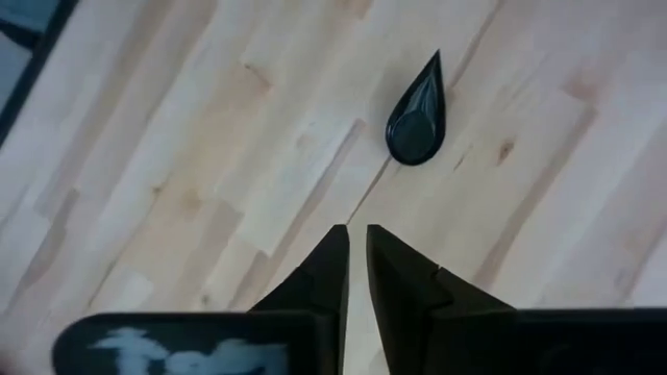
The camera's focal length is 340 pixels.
Depth reading at the surface at column 565, row 251? A rough figure will do.
29 centimetres.
How much distance separates the camera from the surface at column 265, row 55? A rough figure will do.
33 centimetres.
What's the distance from my viewpoint to the surface at column 405, row 43? A rough figure will do.
31 centimetres.
Say the depth of the surface at column 313, row 63. A rough figure will do.
32 centimetres.
what is distance of the surface at column 638, row 284 to the camera
A rough figure will do.
28 centimetres.
